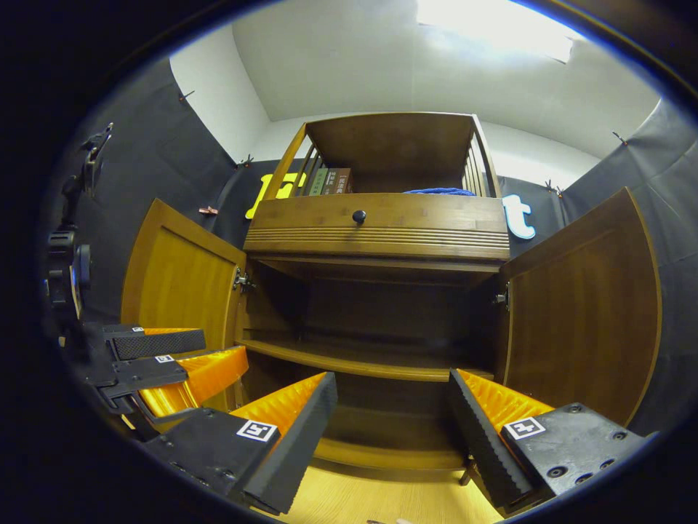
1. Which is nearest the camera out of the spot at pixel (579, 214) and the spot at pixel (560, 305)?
spot at pixel (560, 305)
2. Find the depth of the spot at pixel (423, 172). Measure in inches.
28.3
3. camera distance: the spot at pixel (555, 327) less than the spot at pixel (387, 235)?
yes
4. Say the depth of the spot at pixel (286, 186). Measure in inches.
34.5
